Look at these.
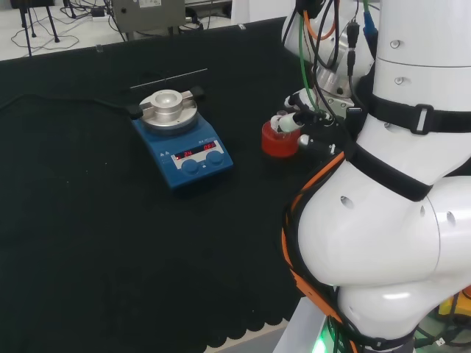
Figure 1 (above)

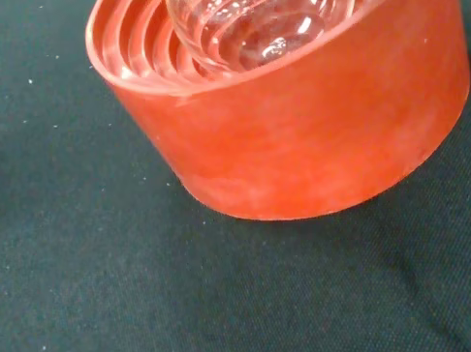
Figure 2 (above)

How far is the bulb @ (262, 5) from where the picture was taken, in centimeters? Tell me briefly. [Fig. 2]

The camera is 15.4 cm from the bulb @ (262, 5).

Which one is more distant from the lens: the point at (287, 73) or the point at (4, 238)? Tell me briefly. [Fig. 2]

Probably the point at (4, 238).

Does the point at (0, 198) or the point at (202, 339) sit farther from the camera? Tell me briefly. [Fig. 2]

The point at (0, 198), it's more distant.

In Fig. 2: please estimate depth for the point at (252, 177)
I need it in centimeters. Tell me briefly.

Depth: 14.5 cm.

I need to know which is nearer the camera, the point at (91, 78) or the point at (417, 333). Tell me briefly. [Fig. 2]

It looks like the point at (417, 333) is nearer.

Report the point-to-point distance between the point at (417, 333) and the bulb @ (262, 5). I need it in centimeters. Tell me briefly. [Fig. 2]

I'd say 8.9 cm.

